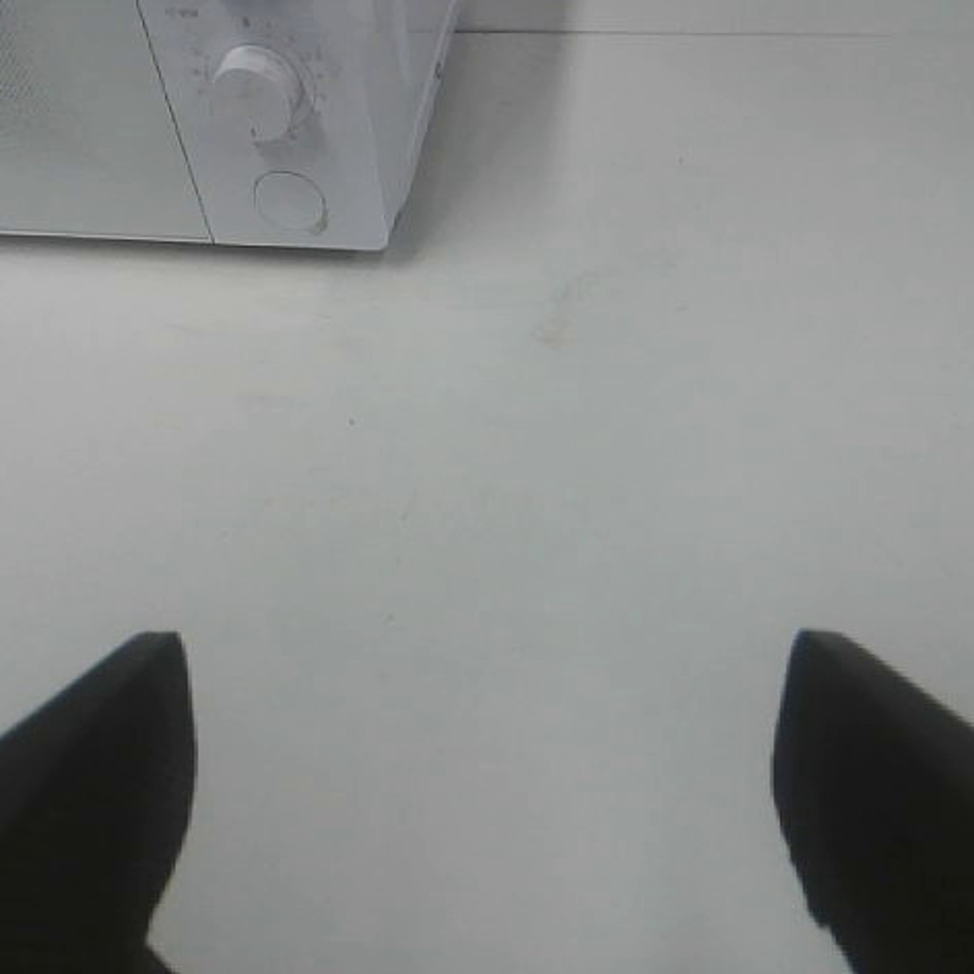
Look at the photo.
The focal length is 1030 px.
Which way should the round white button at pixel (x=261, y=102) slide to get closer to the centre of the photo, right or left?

right

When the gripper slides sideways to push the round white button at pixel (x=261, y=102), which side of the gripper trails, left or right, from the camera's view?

right

